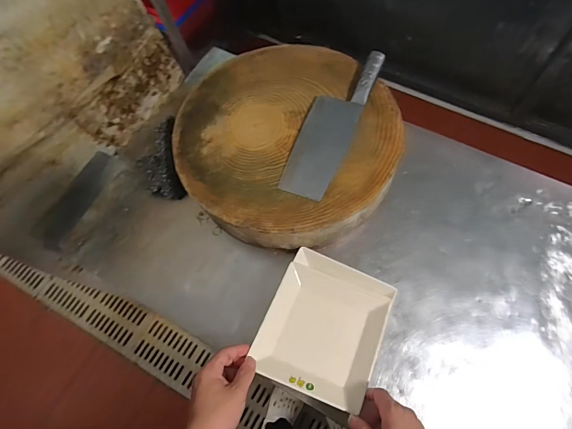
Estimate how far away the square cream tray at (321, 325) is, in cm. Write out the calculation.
Endpoints: (354, 268), (296, 398)
Actual size ≈ 23.6 cm
Size in the image = √((354 - 296)² + (398 - 268)²) = 142 px
Focal length ≈ 340 px
Depth = focal length × actual size / size in the image = 340 × 23.6 / 142 = 56.5 cm
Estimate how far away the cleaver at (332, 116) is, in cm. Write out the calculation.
Endpoints: (371, 51), (307, 198)
Actual size ≈ 29.1 cm
Size in the image = √((371 - 307)² + (198 - 51)²) = 160 px
Depth = focal length × actual size / size in the image = 340 × 29.1 / 160 = 61.8 cm
